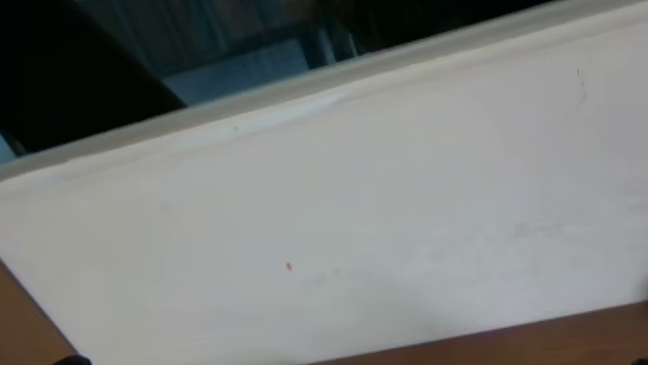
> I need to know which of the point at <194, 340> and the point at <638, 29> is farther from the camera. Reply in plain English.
The point at <194, 340> sits farther back.
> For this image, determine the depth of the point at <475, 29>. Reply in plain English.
About 547 millimeters.
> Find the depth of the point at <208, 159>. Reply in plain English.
It's about 612 millimeters away.
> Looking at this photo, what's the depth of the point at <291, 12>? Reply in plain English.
The point at <291, 12> sits about 575 millimeters away.
